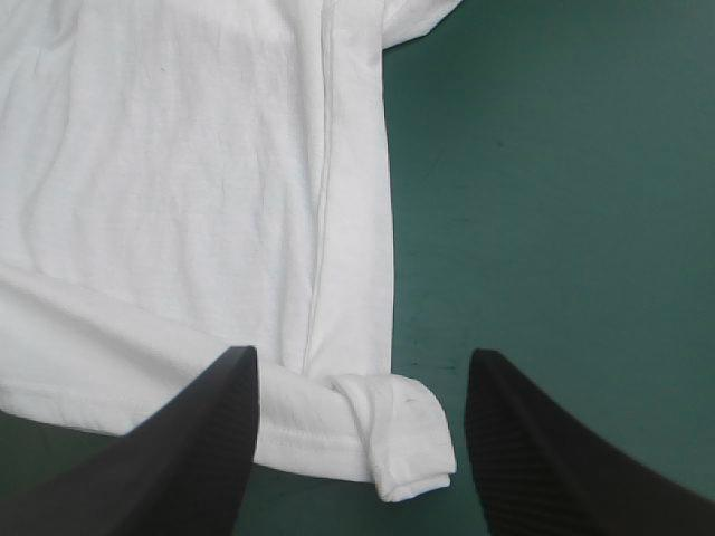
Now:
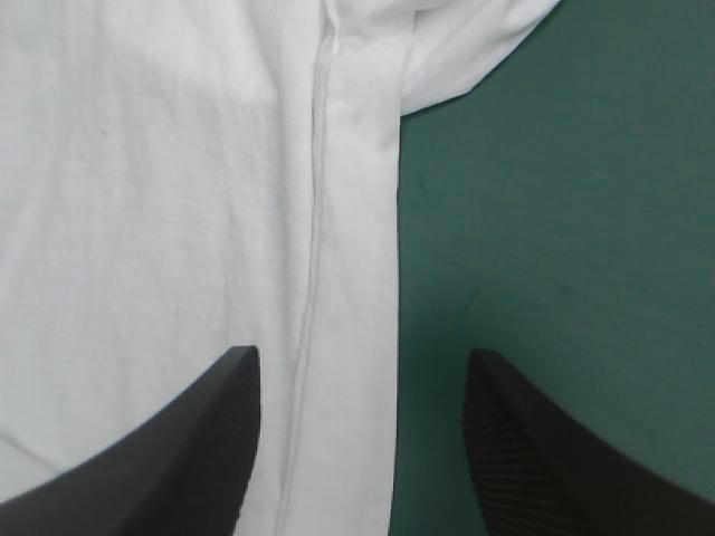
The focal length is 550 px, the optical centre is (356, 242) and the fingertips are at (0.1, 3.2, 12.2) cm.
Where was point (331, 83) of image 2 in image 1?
[335, 17]
